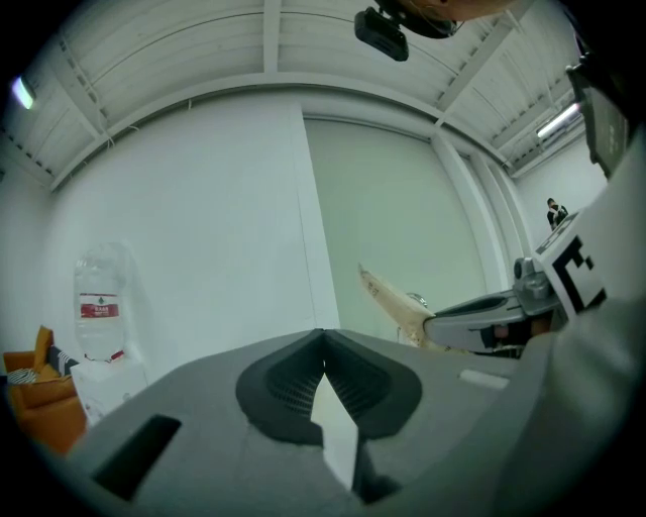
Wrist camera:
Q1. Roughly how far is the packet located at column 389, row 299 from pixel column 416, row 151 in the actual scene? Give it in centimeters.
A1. approximately 186.7 cm

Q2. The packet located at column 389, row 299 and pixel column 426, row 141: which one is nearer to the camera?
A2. the packet located at column 389, row 299

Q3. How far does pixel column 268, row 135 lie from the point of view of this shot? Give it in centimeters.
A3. approximately 76.1 cm

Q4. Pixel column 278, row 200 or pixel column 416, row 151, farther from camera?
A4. pixel column 416, row 151

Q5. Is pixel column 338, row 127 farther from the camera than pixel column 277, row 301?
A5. yes

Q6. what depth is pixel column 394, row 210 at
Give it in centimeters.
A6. approximately 98.8 cm

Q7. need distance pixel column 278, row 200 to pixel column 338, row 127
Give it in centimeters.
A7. approximately 108.0 cm

